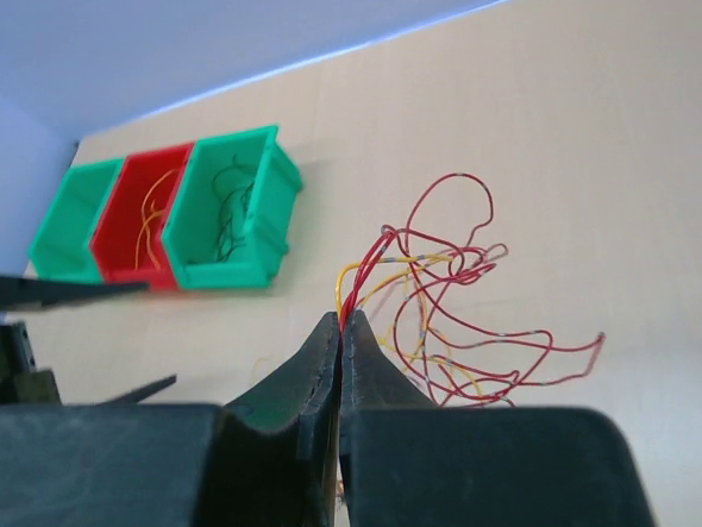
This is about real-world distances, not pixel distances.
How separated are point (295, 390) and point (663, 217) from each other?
42.5cm

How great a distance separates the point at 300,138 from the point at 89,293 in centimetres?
38.6

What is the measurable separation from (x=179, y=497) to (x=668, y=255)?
447 mm

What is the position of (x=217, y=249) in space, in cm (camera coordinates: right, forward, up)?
(-16.7, 59.1, 1.8)

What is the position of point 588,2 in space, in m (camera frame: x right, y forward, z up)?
(0.280, 0.542, 0.308)

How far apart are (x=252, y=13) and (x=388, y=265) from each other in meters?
0.423

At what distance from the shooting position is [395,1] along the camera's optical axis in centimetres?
61.7

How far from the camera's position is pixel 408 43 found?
0.636m

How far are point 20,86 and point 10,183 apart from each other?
16.5 cm

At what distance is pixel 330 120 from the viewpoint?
2.051 feet

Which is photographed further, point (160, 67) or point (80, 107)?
point (80, 107)

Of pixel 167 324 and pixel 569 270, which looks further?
pixel 167 324

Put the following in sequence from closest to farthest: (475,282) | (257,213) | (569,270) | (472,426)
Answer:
(472,426)
(569,270)
(475,282)
(257,213)

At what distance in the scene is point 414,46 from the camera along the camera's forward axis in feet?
2.058

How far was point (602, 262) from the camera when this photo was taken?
40.1 centimetres

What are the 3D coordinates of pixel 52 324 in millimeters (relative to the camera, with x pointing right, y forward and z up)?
(-417, 661, -85)

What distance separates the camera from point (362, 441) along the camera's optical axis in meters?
0.032

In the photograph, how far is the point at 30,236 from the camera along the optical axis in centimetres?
82.5

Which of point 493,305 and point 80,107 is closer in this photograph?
point 493,305

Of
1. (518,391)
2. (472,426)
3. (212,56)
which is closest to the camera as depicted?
(472,426)

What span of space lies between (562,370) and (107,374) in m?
0.510

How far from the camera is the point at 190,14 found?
25.80 inches

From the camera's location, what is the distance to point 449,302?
0.441 metres
